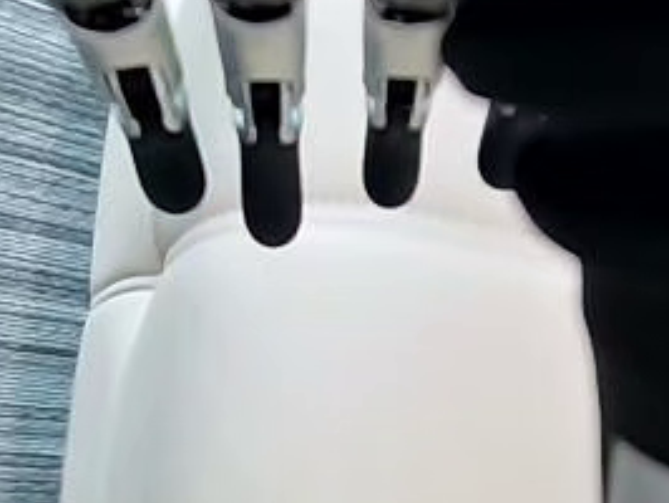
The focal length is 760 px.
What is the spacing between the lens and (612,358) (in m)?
0.067

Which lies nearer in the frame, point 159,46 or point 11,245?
point 159,46

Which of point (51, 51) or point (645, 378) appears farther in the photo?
point (51, 51)

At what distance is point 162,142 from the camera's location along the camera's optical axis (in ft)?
0.501

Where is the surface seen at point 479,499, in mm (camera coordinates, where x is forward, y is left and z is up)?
(265, -52, -89)

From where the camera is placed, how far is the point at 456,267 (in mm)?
284

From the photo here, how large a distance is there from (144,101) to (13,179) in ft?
1.713

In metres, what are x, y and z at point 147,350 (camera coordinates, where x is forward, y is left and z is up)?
(0.326, 0.080, -0.043)

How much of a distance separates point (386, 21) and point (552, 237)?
82 millimetres

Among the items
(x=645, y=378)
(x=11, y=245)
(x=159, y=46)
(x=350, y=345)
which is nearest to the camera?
(x=645, y=378)

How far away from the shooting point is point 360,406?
267mm

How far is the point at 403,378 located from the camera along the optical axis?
0.270 meters

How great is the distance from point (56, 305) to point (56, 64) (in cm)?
19.6

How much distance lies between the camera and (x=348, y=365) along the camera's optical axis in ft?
0.892

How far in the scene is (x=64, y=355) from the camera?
1.988 ft

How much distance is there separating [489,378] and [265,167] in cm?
14.4

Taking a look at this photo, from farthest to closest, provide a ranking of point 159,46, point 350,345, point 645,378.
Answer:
point 350,345, point 159,46, point 645,378

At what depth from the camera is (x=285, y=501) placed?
10.37 inches

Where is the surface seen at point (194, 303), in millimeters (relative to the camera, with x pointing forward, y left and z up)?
(307, 56, -21)

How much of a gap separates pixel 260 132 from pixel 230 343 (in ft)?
0.467

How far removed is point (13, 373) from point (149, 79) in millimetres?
513

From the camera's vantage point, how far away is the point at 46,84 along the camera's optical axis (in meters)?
0.644
